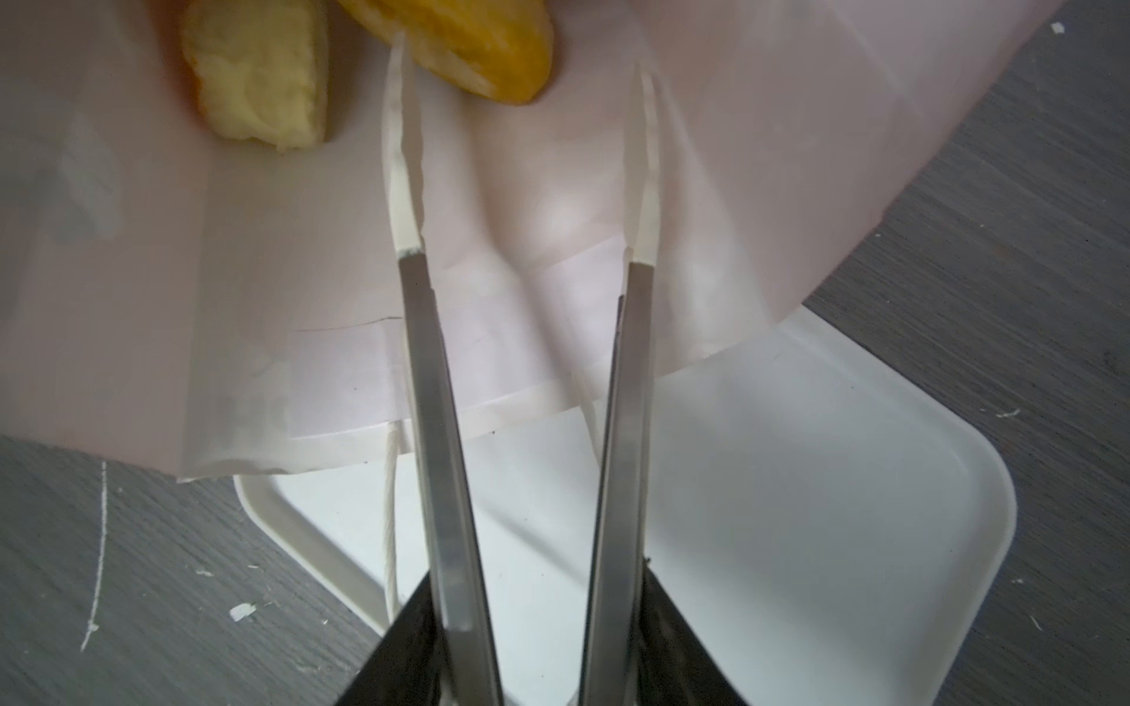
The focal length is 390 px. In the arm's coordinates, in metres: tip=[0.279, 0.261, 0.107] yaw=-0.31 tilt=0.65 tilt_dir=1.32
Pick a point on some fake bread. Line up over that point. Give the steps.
Fake bread: at (476, 42)
Spot straight below the gripper: (543, 510)
Error right in the image ≈ -0.022 m
Error up in the image ≈ 0.162 m
Image right, in the arm's axes = (cos(yaw), sin(yaw)) = (cos(-0.31), sin(-0.31)) = (0.952, -0.305)
Image up, in the arm's axes = (-sin(yaw), cos(yaw)) = (0.305, 0.952)
Move = error right × image right + error up × image up = -0.022 × (0.952, -0.305) + 0.162 × (0.305, 0.952) = (0.028, 0.161) m
Target = tip + move = (0.279, 0.261) + (0.028, 0.161) = (0.307, 0.422) m
Distance to move = √(0.028² + 0.161²) = 0.163 m
Already lined up (within 0.02 m)? 0.163 ≥ 0.02, so no
